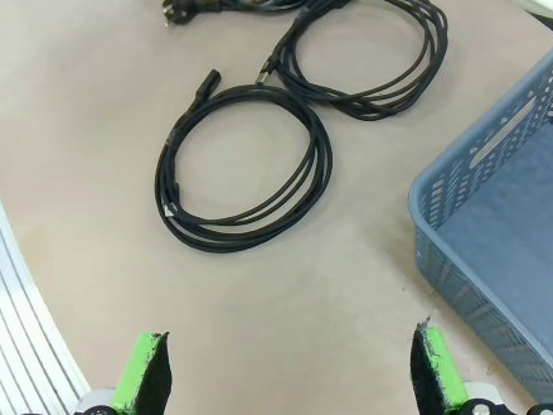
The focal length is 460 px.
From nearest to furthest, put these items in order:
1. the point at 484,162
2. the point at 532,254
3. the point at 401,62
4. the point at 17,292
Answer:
1. the point at 484,162
2. the point at 532,254
3. the point at 401,62
4. the point at 17,292

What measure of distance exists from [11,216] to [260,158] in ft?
1.004

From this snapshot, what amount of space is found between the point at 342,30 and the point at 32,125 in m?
0.394

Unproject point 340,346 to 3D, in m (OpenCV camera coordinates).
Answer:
(0.051, 0.111, 0.352)

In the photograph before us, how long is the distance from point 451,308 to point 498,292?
0.042m

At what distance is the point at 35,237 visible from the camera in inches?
17.95

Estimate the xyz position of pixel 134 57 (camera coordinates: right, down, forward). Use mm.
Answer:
(-173, -181, 512)

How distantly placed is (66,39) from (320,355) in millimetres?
525

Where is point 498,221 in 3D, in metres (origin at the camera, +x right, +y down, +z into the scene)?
(0.187, 0.011, 0.354)

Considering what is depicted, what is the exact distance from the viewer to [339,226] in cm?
38.6

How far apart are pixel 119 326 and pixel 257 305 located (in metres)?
0.136

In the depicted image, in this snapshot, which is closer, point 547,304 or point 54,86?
point 547,304

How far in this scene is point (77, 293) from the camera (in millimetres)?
420

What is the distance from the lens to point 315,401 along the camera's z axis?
340 mm

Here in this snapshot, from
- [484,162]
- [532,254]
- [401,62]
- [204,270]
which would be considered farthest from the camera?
[401,62]

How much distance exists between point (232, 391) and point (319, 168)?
205mm

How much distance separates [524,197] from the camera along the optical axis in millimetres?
355

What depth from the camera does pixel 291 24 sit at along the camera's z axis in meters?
0.477

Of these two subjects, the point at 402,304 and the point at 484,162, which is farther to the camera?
the point at 402,304

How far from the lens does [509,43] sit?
413 mm

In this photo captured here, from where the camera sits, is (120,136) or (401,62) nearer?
(401,62)

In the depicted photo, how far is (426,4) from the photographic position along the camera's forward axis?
414mm

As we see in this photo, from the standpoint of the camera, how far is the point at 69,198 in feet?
1.514
